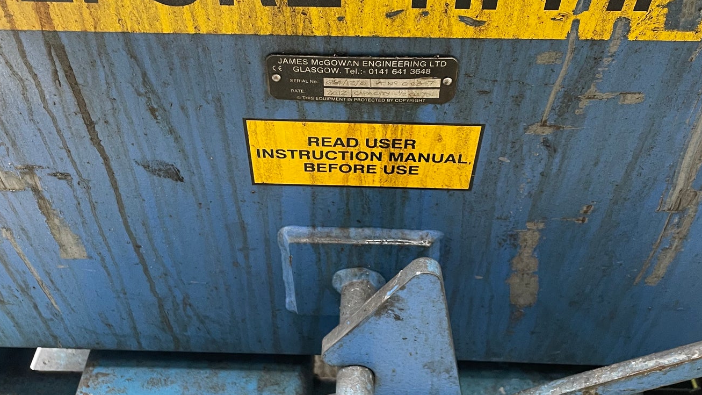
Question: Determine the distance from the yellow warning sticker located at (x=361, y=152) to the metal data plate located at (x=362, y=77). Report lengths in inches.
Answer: Approximately 2.2 in.

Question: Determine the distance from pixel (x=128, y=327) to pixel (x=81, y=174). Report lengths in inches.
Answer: Approximately 6.3 in.

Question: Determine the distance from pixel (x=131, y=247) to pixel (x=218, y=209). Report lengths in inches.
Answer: Approximately 3.0 in.

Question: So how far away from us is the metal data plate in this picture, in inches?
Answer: Approximately 19.5 in.

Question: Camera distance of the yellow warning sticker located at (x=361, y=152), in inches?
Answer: Approximately 21.0 in.

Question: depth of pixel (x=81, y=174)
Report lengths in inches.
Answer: Approximately 21.9 in.

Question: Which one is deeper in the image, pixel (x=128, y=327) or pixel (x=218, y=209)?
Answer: Pixel (x=128, y=327).

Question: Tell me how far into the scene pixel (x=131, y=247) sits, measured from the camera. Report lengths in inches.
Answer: Approximately 23.7 in.

